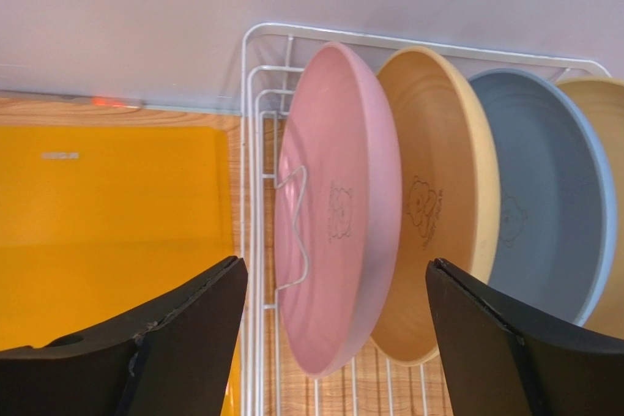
Question: Suppose the light blue plate seen at (558, 207) gets nudged to the left in the picture; would it end up more centred?
a: no b: yes
Answer: b

Question: Does a rightward nudge carry the light blue plate seen at (558, 207) toward the centre or away from the centre of the image?
a: toward the centre b: away from the centre
Answer: b

